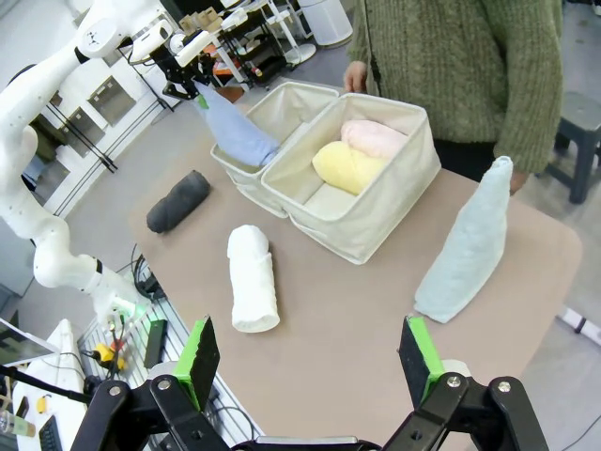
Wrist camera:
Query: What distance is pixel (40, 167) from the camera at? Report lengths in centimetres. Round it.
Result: 341 centimetres.
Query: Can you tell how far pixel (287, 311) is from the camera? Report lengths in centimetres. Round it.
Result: 63 centimetres.
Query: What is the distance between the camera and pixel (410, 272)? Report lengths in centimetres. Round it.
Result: 56 centimetres.
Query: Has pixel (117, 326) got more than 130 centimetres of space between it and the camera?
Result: No.
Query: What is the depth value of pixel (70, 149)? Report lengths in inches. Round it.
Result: 141 inches.
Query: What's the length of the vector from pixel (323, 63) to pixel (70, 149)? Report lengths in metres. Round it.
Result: 3.27 metres.
